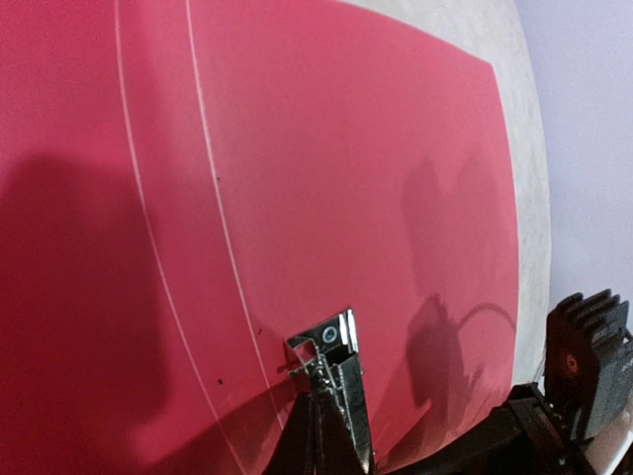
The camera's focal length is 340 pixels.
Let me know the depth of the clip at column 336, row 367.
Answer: The depth is 10.5cm.
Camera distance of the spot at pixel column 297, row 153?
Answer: 10.0cm.
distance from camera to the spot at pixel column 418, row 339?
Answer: 15.0cm from the camera.
